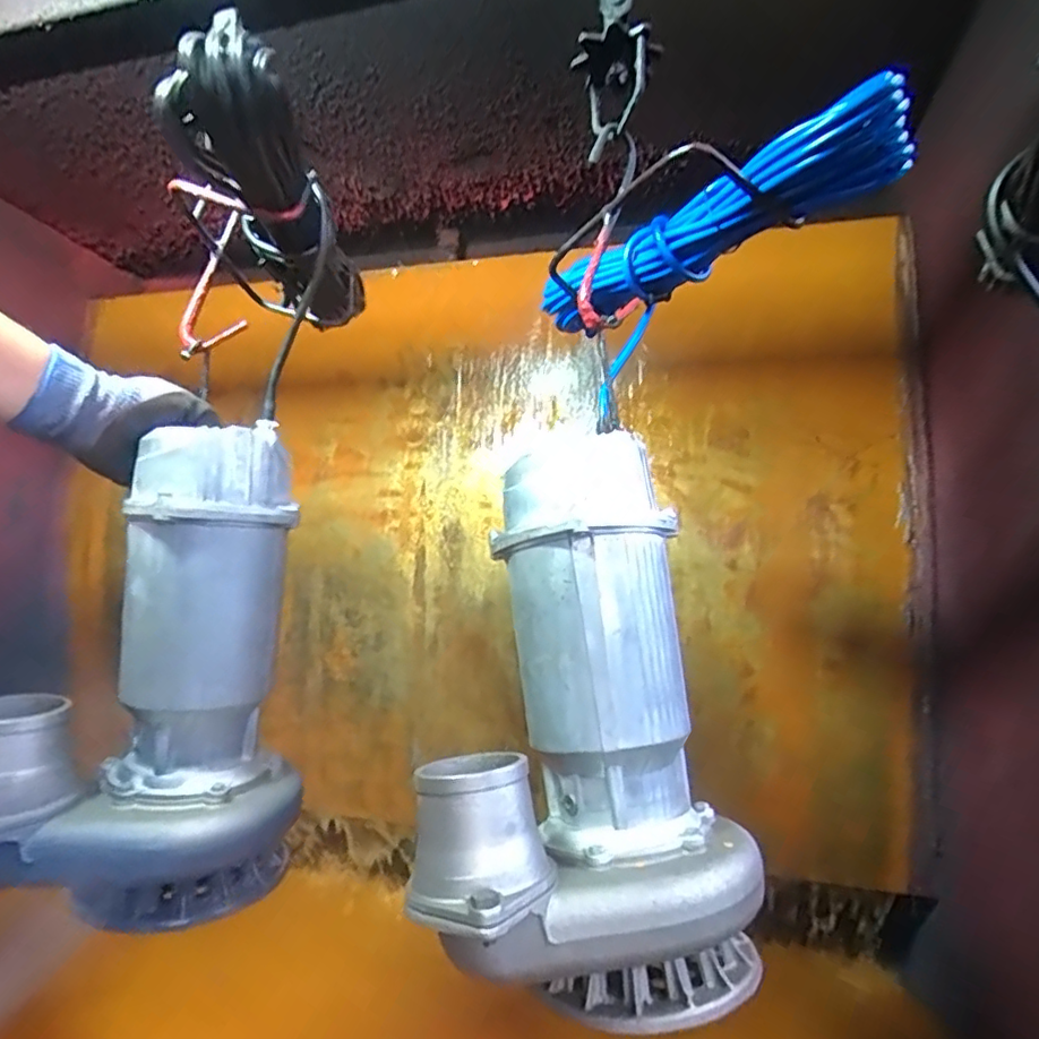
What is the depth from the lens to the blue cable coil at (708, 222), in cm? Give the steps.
Edge pixels: (558, 328), (910, 110)
Real span across the line of sight ≈ 36.5 cm
Apparent span = √((910 − 558)² + (328 − 110)²) = 414 px
Focal length ≈ 640 px
Distance = focal length × real span / apparent span = 640 × 36.5 / 414 = 56.4 cm
